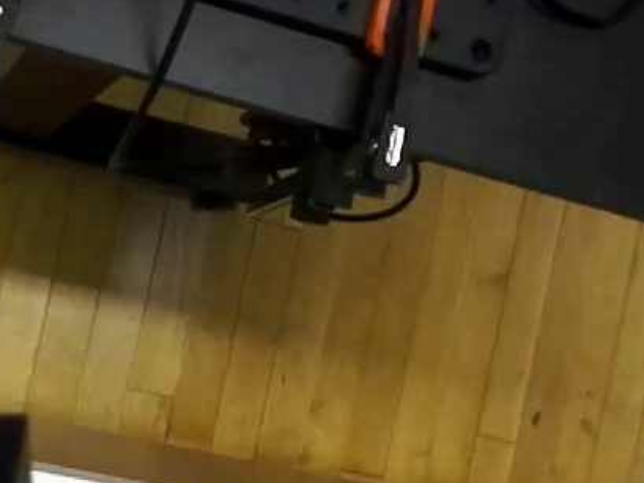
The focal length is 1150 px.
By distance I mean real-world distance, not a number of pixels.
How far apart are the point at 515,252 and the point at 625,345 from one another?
210 millimetres

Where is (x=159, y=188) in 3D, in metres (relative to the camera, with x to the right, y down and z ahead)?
(-0.198, -0.065, 1.400)

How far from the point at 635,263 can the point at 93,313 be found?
0.76m

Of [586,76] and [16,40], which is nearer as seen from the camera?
[16,40]

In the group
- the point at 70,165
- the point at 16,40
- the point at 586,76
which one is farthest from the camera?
the point at 70,165

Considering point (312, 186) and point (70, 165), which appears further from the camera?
point (70, 165)

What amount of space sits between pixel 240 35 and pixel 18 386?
82.6 cm

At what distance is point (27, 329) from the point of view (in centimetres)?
132.6

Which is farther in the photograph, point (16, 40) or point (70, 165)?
point (70, 165)

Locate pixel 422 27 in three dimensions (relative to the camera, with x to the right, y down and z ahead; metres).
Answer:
(0.048, -0.108, 0.619)

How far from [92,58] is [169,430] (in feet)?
2.89

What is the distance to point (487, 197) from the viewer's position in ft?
5.21

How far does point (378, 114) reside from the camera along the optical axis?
0.61 metres

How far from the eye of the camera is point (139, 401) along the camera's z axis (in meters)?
1.38

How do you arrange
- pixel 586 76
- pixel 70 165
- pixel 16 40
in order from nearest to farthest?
pixel 16 40 → pixel 586 76 → pixel 70 165

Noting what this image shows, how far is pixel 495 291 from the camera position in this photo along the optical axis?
158.2cm

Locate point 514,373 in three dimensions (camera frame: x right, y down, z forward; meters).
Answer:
(0.247, 0.178, 1.586)

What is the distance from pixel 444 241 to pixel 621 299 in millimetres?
277

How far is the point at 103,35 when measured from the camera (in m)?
0.57

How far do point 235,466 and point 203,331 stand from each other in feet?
0.56

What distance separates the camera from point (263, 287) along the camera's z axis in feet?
4.76

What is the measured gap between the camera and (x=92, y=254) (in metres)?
1.37

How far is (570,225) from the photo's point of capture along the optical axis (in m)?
1.64
